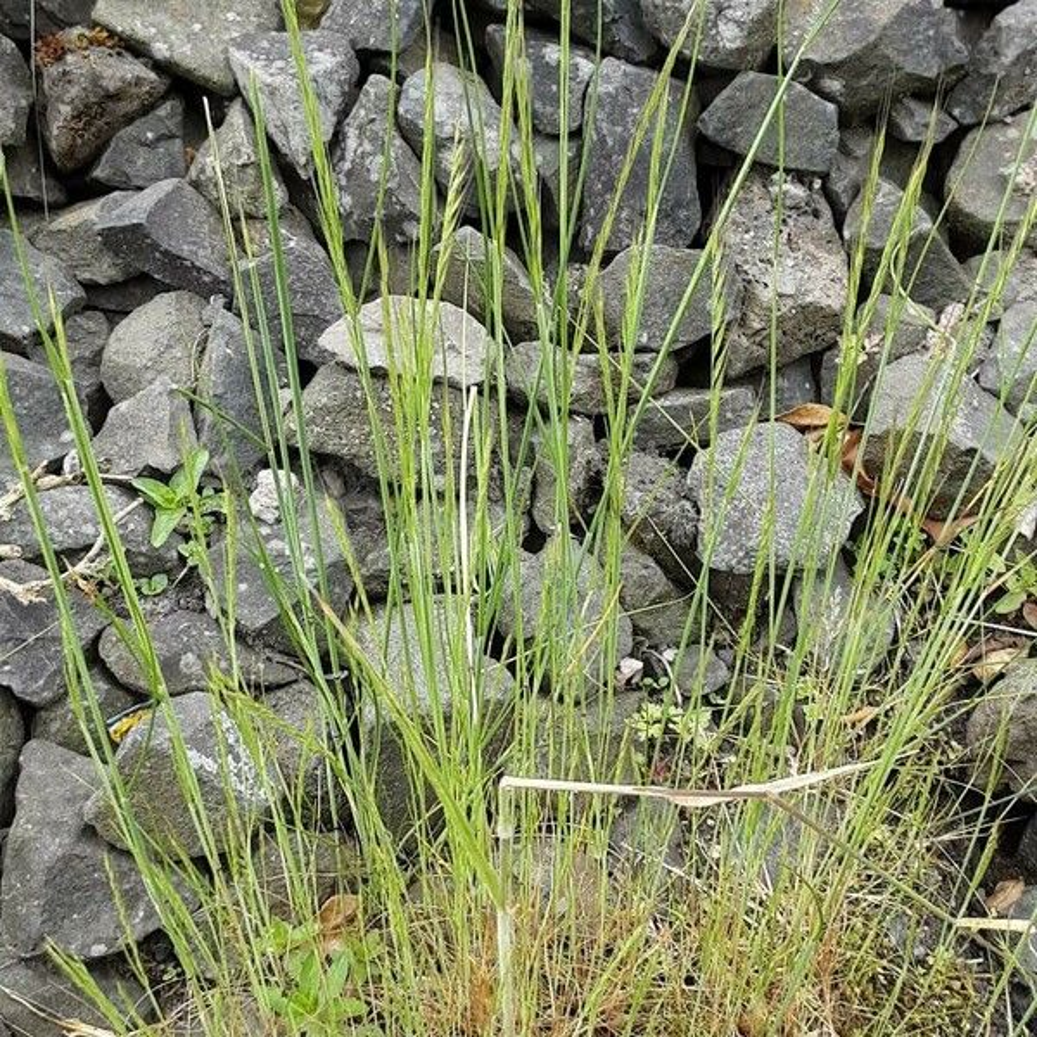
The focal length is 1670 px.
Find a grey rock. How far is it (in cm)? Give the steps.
Location: (420, 700)
Edges: (403, 844), (434, 598)
Apparent size = sqrt((434 - 403)**2 + (844 - 598)**2) = 248 px
Actual size ~ 13.0 cm
Distance from the camera = focal length * actual size / apparent size = 1670 * 13.0 / 248 = 87.5 cm
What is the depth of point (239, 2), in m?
1.027
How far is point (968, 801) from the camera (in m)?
0.945
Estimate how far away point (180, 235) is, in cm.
98.9
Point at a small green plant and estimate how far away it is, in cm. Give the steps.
Location: (180, 496)
Edges: (151, 541), (208, 451)
Apparent size = sqrt((208 - 151)**2 + (541 - 451)**2) = 107 px
Actual size ~ 5.9 cm
Distance from the camera = focal length * actual size / apparent size = 1670 * 5.9 / 107 = 92.1 cm
